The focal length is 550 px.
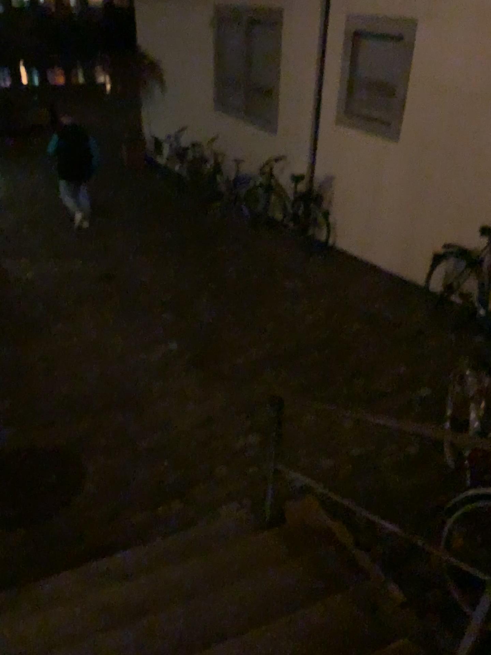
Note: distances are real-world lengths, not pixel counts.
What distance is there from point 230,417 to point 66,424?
118 centimetres

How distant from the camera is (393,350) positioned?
4.79 metres

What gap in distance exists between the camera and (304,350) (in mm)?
4844

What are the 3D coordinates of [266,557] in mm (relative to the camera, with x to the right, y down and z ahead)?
(102, 1126, 2607)

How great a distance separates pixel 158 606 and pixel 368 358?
9.54 ft

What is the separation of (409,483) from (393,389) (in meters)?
1.01

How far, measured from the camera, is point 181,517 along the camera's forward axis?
318 centimetres

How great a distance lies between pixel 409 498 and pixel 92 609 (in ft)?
6.24

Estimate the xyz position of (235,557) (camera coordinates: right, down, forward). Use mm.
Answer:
(-44, 1139, 2637)

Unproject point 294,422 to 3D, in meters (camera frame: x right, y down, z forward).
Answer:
(0.36, 0.74, 3.98)

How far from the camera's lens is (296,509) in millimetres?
2947

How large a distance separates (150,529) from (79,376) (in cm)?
178

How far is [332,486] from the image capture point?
3438mm

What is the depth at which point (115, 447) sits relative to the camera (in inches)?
148

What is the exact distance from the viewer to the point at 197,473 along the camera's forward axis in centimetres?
355

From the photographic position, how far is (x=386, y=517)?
3.21 metres

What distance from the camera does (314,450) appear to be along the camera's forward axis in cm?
371

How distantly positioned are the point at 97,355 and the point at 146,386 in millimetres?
655
